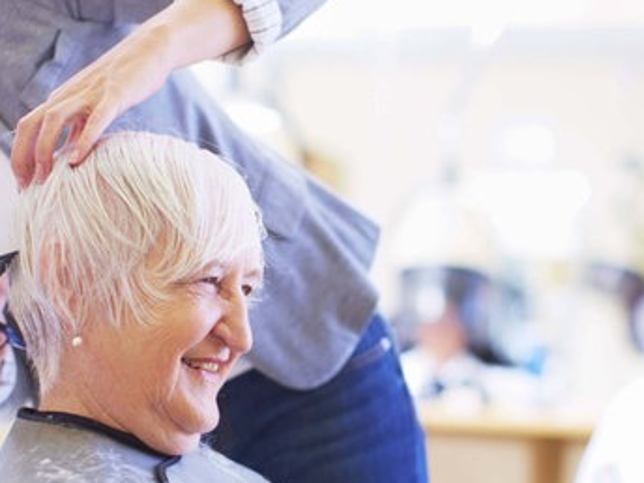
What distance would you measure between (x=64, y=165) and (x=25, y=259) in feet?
0.17

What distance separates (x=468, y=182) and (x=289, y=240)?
7.62 feet

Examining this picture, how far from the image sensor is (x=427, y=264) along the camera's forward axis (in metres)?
2.58

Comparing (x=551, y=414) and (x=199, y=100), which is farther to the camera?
(x=551, y=414)

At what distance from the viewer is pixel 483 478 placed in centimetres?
276

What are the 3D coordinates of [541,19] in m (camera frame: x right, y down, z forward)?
(0.32, -0.32, 2.06)

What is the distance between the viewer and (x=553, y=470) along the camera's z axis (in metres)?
2.73

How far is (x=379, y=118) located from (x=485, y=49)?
0.60 meters

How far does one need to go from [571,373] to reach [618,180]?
0.44 meters

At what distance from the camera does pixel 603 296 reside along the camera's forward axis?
10.6ft

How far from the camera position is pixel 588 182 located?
318 cm

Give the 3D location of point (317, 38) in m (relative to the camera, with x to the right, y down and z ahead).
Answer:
(0.00, -0.16, 1.13)

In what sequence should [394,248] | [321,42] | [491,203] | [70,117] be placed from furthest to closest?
[491,203] > [394,248] > [321,42] > [70,117]

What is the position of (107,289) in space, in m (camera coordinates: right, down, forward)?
(-0.10, 0.02, 0.69)

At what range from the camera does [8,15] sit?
0.75 metres

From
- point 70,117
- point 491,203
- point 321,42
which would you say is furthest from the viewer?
point 491,203

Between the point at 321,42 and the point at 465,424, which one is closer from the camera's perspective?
the point at 321,42

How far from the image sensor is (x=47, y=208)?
69cm

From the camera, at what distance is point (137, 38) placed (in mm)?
705

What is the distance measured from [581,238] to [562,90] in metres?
0.45

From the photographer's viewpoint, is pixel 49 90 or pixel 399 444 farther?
pixel 399 444

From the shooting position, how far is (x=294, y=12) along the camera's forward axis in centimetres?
74

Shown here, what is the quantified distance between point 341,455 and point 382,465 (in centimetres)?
3
